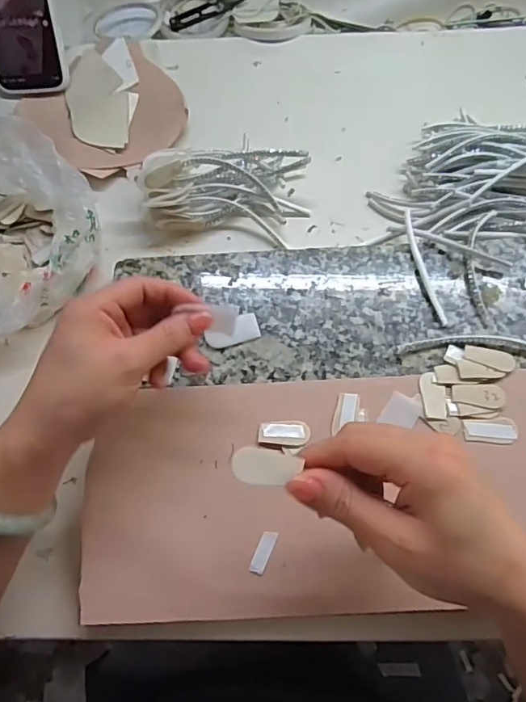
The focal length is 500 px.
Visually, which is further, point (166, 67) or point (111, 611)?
point (166, 67)

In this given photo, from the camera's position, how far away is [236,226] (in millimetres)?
471

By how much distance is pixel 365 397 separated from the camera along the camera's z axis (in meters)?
0.378

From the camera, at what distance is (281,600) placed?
13.17 inches

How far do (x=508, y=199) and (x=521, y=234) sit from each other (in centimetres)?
3.7

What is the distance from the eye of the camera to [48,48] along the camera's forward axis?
20.58 inches

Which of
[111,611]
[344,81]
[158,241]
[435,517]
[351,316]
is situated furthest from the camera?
[344,81]

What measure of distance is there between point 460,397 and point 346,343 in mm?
93

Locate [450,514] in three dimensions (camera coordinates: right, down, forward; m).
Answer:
(0.083, 0.072, 0.223)

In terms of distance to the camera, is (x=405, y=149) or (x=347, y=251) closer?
(x=347, y=251)

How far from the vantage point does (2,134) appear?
1.488ft

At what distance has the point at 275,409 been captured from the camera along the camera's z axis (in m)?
0.376

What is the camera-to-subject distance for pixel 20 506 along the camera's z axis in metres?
0.294

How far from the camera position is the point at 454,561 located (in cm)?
22.4

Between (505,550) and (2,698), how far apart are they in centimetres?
108.0

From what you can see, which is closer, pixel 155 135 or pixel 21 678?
pixel 155 135

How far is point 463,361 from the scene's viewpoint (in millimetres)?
383

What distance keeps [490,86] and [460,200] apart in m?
0.178

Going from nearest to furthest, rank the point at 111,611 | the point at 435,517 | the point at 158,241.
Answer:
the point at 435,517 → the point at 111,611 → the point at 158,241

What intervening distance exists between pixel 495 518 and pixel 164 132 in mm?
462

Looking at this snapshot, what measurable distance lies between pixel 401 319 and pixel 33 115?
0.441 meters

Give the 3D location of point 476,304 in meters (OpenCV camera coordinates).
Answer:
(0.173, -0.038, 0.402)

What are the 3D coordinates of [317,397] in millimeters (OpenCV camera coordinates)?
(41, 34, 379)
